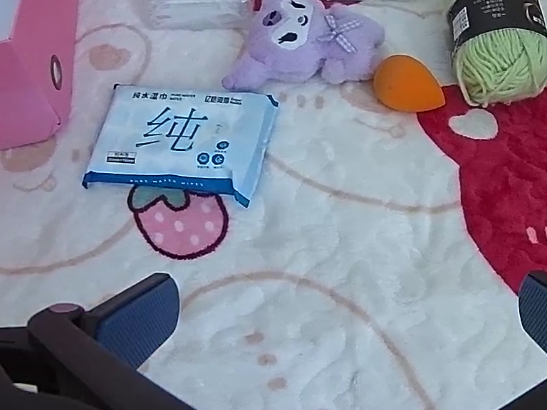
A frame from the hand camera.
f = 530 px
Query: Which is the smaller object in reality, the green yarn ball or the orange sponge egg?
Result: The orange sponge egg
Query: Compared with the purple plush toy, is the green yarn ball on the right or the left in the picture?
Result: Right
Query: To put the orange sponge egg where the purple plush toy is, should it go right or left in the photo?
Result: Left
